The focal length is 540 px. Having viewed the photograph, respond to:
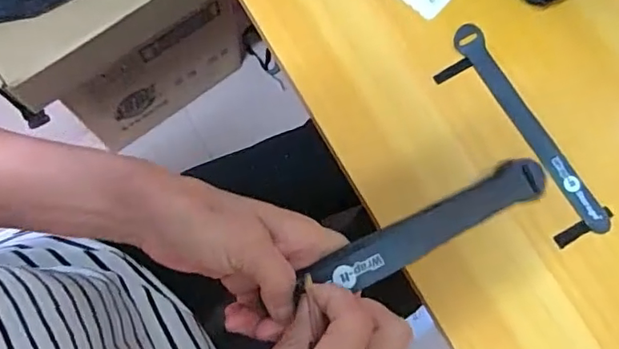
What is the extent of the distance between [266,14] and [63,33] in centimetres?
28.3

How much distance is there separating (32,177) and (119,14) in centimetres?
37.7

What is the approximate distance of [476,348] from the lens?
407 mm

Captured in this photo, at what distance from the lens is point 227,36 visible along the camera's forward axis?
0.880 m

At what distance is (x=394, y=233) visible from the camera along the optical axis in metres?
0.314

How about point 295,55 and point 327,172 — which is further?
point 327,172

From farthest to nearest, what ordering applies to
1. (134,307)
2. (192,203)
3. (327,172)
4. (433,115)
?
(327,172) > (433,115) > (134,307) > (192,203)

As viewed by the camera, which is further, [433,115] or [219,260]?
[433,115]

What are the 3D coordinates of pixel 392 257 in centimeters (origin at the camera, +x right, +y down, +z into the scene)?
(4.7, 4.7, 30.6)

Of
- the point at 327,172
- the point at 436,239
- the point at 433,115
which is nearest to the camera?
the point at 436,239

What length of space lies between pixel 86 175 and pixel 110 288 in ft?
0.411

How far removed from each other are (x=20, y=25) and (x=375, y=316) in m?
0.545

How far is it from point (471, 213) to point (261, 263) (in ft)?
0.455

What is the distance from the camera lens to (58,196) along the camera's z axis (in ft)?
0.962

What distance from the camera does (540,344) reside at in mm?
404

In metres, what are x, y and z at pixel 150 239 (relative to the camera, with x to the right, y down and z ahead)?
(-0.085, 0.034, 0.289)

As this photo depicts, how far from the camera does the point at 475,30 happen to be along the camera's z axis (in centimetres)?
46.4

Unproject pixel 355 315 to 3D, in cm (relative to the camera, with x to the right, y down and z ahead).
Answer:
(2.2, 6.8, 26.3)

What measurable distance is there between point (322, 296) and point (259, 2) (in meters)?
0.287

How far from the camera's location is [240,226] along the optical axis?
0.271 meters

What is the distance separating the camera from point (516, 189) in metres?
0.350

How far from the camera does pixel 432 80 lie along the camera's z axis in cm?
45.4

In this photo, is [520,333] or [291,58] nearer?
[520,333]
